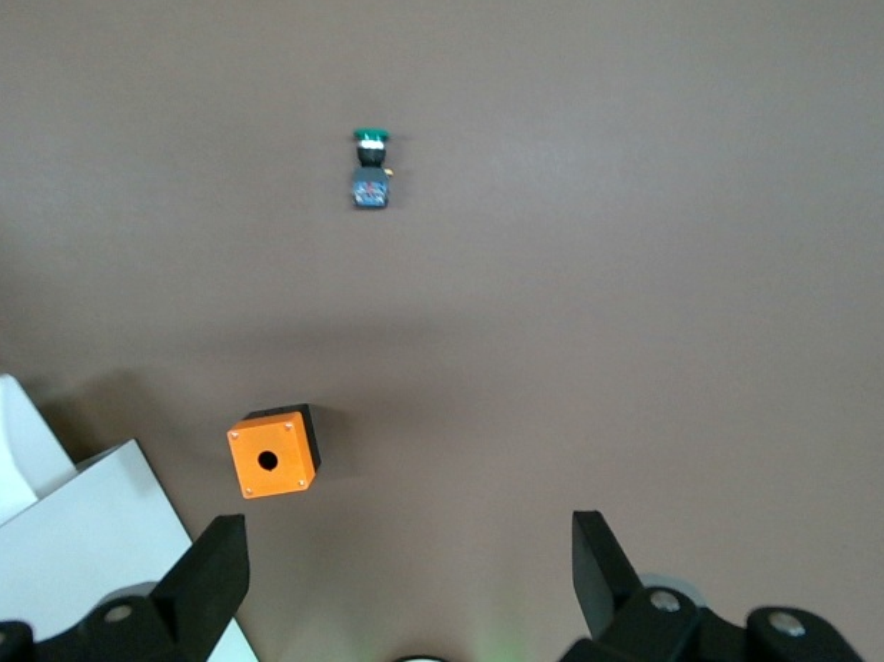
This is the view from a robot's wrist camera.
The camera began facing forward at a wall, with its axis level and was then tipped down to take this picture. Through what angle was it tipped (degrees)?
Approx. 79 degrees.
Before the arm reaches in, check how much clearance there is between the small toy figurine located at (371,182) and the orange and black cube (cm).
Approx. 22.7 centimetres.
